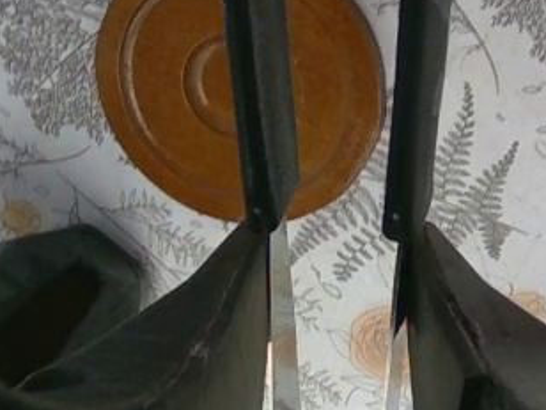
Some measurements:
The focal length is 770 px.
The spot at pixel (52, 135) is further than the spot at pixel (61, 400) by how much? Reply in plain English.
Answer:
That's about 26.1 centimeters.
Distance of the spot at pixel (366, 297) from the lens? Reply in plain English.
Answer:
I'd estimate 31.8 centimeters.
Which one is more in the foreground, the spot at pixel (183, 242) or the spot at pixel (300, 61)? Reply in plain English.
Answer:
I'd say the spot at pixel (300, 61).
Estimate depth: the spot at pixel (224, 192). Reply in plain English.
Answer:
Approximately 30.3 centimeters.
